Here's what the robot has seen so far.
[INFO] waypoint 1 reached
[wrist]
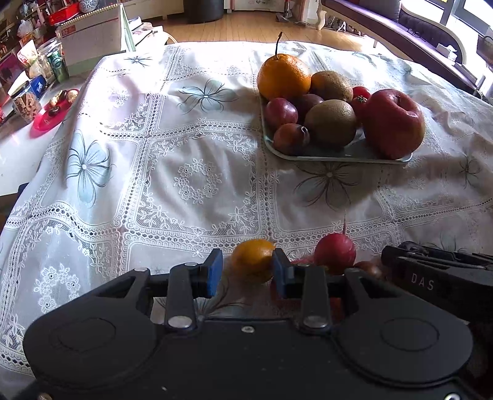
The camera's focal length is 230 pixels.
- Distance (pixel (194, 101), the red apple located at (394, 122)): 233 mm
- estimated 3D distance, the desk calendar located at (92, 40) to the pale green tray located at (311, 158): 760 mm
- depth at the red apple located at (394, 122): 191 mm
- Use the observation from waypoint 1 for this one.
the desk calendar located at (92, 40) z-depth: 459 mm
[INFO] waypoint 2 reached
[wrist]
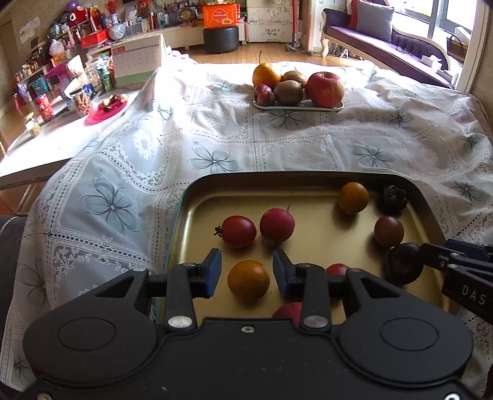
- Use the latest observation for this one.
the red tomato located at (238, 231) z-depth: 236 mm
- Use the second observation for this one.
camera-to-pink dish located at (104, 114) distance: 726 mm
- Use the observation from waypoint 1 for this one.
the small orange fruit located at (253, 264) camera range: 171 mm
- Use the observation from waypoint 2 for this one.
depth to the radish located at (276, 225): 233 mm
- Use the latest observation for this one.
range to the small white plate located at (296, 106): 441 mm
